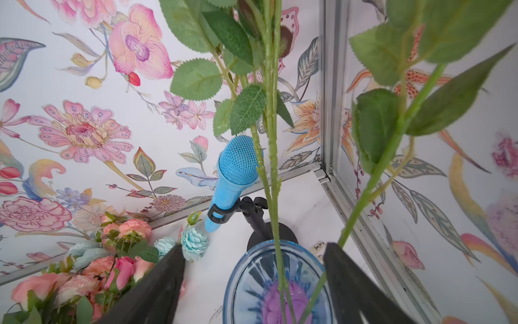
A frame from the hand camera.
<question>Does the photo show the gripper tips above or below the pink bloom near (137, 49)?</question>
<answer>Below</answer>
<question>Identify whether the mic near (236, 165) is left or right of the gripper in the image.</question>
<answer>left</answer>
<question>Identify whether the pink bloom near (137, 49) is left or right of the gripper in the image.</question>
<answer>left</answer>
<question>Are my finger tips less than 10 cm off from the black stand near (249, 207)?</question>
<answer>Nope</answer>
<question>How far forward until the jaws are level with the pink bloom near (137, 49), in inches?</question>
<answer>10.2</answer>
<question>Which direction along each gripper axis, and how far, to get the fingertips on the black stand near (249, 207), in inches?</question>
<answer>left by 0.3, down by 3.6, forward by 5.6</answer>
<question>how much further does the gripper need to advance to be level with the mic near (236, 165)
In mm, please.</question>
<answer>94</answer>
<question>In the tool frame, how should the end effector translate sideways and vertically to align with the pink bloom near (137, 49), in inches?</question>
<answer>left by 7.2, up by 3.9</answer>
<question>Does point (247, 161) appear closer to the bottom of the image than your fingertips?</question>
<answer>Nope</answer>
